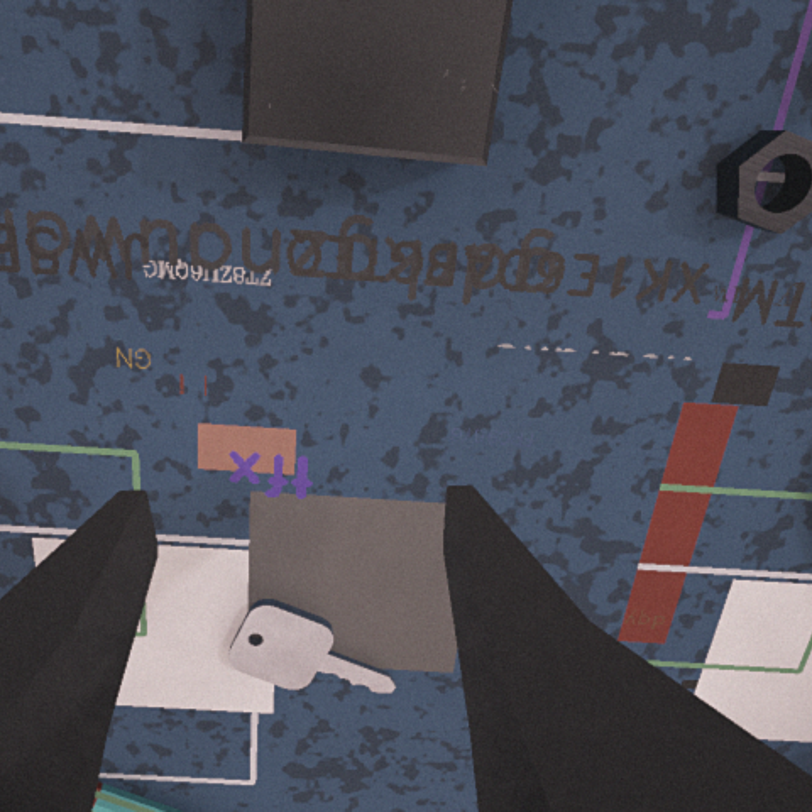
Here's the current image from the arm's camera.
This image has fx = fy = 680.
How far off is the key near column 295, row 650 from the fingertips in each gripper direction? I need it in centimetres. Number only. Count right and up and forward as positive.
-0.5, -6.5, 2.6
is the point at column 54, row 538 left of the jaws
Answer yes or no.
Yes
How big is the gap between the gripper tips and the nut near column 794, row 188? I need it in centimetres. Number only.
11.2
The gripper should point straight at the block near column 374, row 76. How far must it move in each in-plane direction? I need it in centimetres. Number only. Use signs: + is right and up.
1.3, 6.6
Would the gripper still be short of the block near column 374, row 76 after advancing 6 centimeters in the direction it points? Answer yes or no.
No
